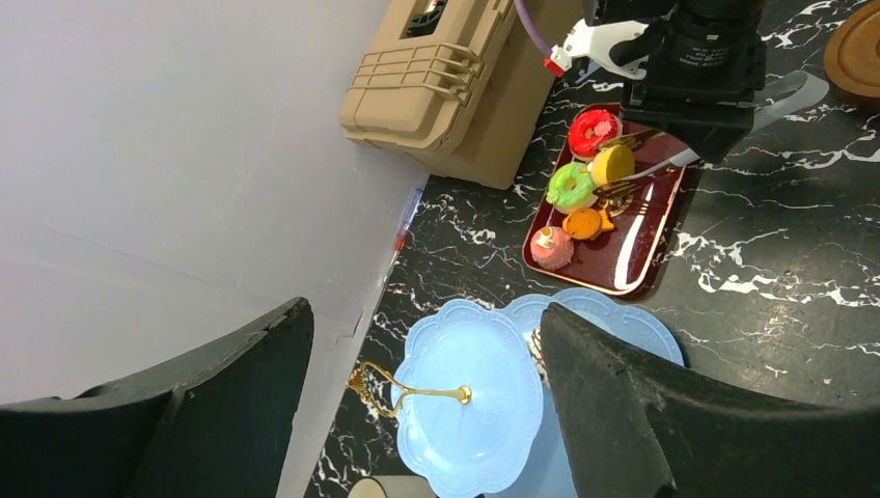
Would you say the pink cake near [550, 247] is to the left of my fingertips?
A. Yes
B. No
B
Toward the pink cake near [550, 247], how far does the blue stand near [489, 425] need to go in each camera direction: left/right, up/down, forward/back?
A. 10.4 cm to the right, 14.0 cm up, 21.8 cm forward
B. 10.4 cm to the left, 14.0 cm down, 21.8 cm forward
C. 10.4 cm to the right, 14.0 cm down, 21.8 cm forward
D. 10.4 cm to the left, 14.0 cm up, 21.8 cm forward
A
